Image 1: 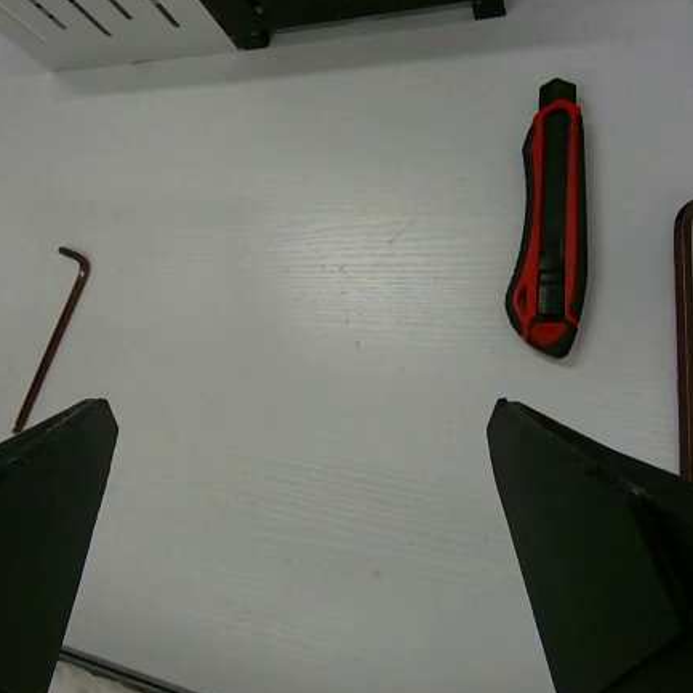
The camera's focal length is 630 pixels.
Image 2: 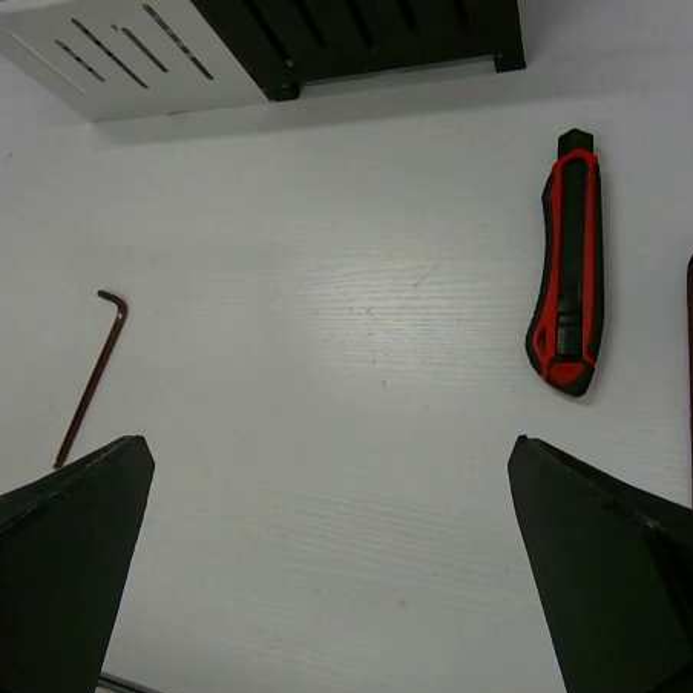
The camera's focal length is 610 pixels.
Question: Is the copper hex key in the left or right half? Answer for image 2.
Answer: left

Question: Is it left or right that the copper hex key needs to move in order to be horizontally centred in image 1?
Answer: right

